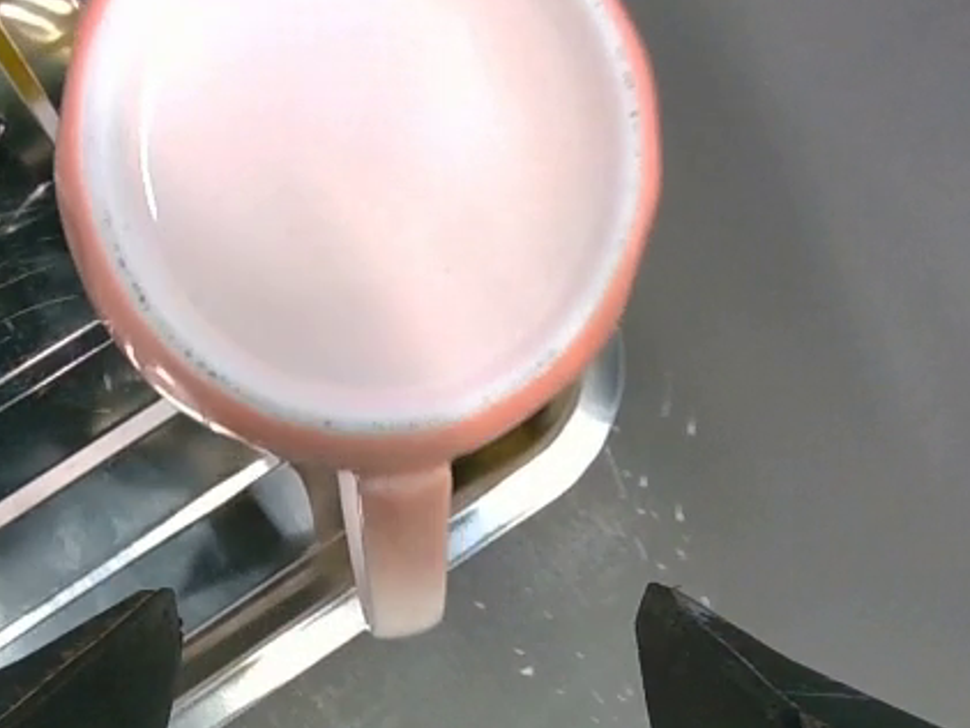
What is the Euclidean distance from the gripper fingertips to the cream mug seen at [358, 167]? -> My estimate: 0.071 m.
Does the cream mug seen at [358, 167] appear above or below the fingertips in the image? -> In the image, the cream mug seen at [358, 167] is above the fingertips.
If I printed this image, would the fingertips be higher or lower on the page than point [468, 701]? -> The fingertips are higher in the image.
